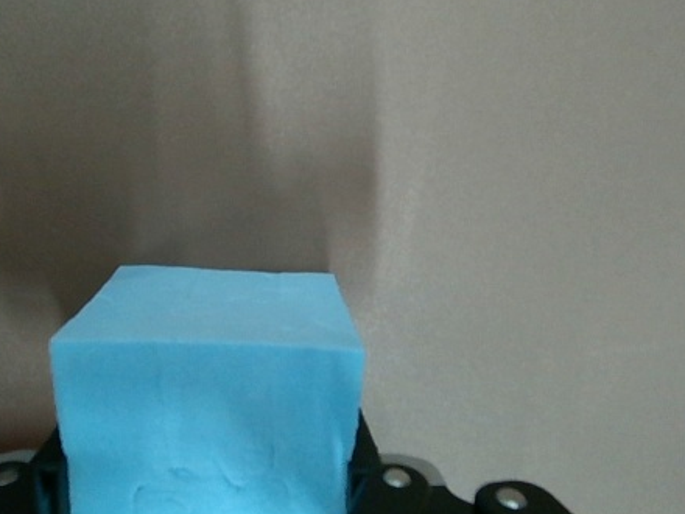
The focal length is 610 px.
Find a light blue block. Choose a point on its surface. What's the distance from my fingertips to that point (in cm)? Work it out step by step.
Where the fingertips would meet: pixel (217, 442), depth ~ 16.4 cm
Light blue block: pixel (207, 385), depth ~ 11.5 cm
Forward = object depth - fingertip depth = 11.5 - 16.4 = -4.9 cm
Right of the fingertips ~ 0.1 cm
Down from the fingertips ~ -3.0 cm
Total distance = sqrt(forward**2 + right**2 + down**2) = sqrt((-4.9)**2 + 0.1**2 + (-3.0)**2) = 5.7 cm
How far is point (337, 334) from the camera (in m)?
0.121
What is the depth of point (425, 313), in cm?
18.0
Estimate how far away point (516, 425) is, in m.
0.193
